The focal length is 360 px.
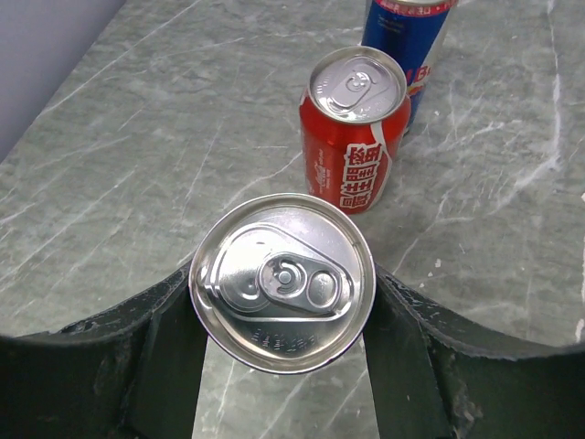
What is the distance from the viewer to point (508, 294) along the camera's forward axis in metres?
0.256

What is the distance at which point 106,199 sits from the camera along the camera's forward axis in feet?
1.030

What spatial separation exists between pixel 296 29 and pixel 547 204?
287mm

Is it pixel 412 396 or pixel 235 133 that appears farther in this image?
pixel 235 133

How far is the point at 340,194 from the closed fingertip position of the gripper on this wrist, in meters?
0.111

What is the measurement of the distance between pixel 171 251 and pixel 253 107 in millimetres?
154

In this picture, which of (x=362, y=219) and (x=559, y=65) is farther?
(x=559, y=65)

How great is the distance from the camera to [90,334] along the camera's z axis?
0.073m

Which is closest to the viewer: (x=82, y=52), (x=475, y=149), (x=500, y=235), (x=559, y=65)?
(x=500, y=235)

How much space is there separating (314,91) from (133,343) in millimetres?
164

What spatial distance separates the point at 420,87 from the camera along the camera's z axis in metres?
0.249

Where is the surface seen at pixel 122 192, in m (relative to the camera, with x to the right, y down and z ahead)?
(-0.150, -0.026, 0.315)

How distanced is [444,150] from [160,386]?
290 millimetres

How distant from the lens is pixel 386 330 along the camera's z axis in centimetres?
10.6

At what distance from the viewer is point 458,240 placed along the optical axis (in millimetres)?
274

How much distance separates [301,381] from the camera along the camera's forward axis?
24.6 cm

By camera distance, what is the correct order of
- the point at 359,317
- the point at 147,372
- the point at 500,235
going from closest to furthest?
the point at 147,372, the point at 359,317, the point at 500,235

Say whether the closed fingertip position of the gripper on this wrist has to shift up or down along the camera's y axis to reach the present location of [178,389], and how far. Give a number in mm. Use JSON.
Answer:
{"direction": "down", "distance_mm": 29}

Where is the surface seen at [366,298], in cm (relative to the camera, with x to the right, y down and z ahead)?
(2.2, 2.3, 10.6)

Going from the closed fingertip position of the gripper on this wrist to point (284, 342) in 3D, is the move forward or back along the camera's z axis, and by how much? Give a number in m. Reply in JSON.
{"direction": "back", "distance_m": 0.046}

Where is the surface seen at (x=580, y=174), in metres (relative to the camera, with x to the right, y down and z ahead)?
(0.234, -0.039, 0.286)

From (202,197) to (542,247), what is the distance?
27.1 centimetres

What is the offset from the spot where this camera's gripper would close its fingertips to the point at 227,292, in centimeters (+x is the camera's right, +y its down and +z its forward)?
(-2.0, 0.2, -4.3)

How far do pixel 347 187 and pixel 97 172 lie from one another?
0.234 m

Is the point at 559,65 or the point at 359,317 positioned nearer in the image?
the point at 359,317

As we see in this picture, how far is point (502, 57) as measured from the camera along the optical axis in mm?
337

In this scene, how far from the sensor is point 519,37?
344mm
